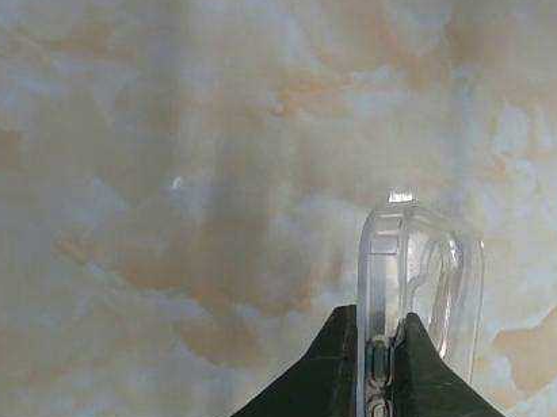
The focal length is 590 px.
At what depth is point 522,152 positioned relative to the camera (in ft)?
0.62

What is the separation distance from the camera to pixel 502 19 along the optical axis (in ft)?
0.60

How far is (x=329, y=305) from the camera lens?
6.92 inches

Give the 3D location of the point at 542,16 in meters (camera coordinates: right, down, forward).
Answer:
(0.087, -0.063, 0.185)

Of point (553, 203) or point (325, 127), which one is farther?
point (553, 203)

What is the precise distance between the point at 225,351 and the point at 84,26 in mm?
92

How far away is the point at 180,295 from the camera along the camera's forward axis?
165 mm

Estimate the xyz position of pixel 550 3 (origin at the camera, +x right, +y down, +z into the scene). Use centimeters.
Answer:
(9.0, -6.8, 18.6)

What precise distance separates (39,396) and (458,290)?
0.411 feet

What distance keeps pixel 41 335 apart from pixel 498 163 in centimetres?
14.3

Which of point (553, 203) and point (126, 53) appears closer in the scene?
point (126, 53)

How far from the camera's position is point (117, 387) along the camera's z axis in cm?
16.3

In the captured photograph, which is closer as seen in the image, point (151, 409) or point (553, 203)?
point (151, 409)

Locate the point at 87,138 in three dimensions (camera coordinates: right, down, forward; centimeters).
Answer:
(-4.6, -1.7, 15.7)

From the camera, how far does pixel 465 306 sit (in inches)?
7.37

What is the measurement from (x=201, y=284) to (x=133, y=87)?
5.4 cm

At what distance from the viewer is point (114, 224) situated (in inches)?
6.29

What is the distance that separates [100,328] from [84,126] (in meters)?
0.05

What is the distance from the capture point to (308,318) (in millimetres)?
174

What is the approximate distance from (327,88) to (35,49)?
2.88 inches

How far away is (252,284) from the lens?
0.17m
